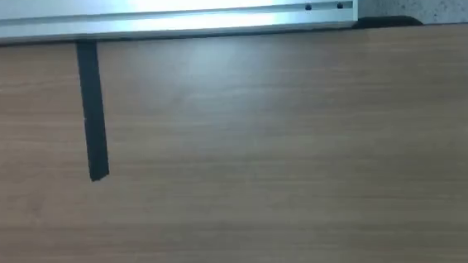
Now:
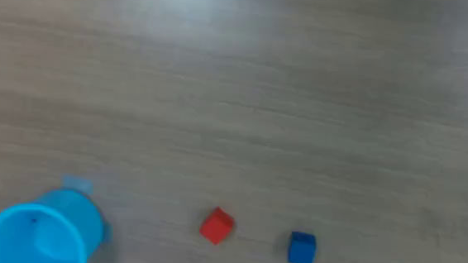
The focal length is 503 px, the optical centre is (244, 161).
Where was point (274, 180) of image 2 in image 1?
[390, 259]
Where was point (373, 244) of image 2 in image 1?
out of view
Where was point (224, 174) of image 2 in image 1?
[341, 262]
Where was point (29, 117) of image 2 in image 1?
[158, 243]
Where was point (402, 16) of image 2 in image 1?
out of view
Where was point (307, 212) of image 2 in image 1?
out of view
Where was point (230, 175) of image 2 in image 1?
[347, 262]
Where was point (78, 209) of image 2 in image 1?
out of view
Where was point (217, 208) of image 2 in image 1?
out of view
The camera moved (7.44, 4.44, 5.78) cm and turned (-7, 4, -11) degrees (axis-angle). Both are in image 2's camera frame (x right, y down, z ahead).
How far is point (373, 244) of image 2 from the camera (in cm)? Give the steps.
Match in image 1: out of view, so can't triangulate
Depth by eye ≈ 54.3 cm
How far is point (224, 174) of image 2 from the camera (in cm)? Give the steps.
Match in image 1: (341, 262)
Lens distortion: small
Without the rotation = (341, 262) rotated by (7, -4, 11) degrees = (289, 212)
Disparity in x = 289 − 224 = 65 px
Pixels from centre = 289 − 244 = 45 px
Depth = (focal length × move right − pixels from centre × move ahead) ÷ disparity = (503 × 7.44 − 45 × 5.78) ÷ 65 = (3742.32 − 260.1) ÷ 65 = 3482.22 ÷ 65 = 53.6 cm
